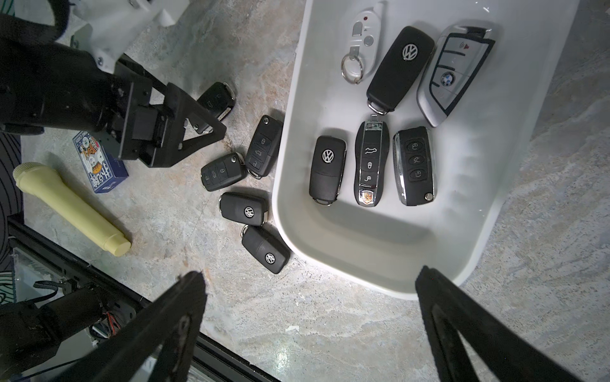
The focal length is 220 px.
(1) How much farther forward along the tool axis is the white storage box located at (x=379, y=274) than the fingertips?
Solution: 74 mm in the pointing direction.
(2) Is the gripper to the left of the white storage box located at (x=379, y=274) in the image? (yes/no)
Solution: Yes.
